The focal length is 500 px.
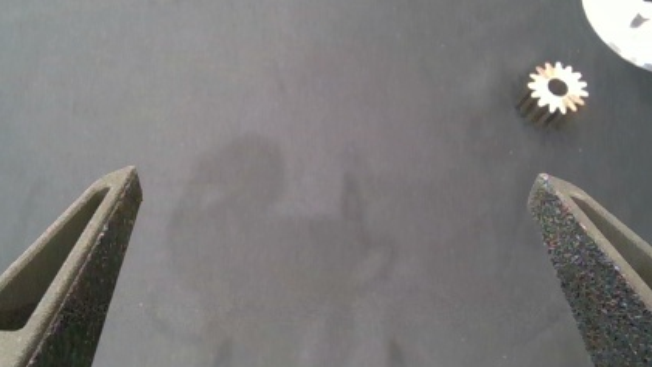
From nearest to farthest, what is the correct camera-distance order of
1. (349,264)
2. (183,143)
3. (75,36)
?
(349,264) → (183,143) → (75,36)

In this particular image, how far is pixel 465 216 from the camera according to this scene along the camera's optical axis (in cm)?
36.0

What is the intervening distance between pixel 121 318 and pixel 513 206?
280 millimetres

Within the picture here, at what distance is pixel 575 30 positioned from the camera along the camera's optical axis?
0.423 m

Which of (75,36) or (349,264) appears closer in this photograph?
(349,264)

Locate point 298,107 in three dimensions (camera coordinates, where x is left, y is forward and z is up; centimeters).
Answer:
(2.2, 38.4, 5.7)

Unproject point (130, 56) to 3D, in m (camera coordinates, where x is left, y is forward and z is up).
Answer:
(0.155, 0.391, 0.101)

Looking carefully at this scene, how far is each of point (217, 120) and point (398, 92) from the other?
0.140 m

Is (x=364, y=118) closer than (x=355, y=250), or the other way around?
(x=355, y=250)

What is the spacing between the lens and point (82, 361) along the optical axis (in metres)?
0.086

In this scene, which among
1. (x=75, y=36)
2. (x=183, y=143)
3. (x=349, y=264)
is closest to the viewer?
(x=349, y=264)

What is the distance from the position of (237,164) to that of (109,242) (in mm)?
267

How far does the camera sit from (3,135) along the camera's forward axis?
36.0 centimetres

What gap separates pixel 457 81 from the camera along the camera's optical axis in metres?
0.400

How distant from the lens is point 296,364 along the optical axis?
12.50 inches

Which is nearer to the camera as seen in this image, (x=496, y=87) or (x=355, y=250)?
(x=355, y=250)

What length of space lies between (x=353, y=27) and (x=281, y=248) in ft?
0.630

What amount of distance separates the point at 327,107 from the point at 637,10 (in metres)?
0.263

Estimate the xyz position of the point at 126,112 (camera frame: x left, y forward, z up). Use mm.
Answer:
(152, 373, 54)

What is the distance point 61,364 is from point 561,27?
44.6cm

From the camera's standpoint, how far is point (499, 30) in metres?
0.419

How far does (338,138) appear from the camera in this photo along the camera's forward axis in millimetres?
377

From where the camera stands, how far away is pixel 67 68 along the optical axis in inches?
15.08
